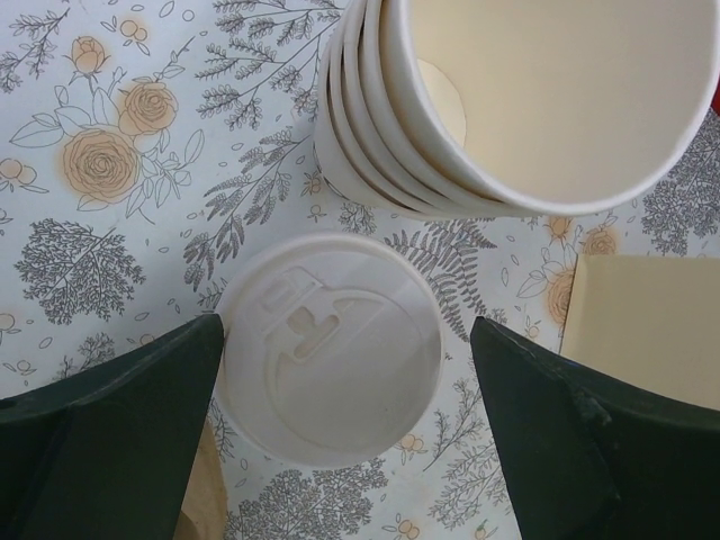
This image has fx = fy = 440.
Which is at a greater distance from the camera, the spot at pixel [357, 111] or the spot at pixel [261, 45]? The spot at pixel [261, 45], it's more distant.
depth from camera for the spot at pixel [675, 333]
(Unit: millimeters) It's about 241mm away.
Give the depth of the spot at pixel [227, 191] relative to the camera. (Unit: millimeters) Around 255mm.
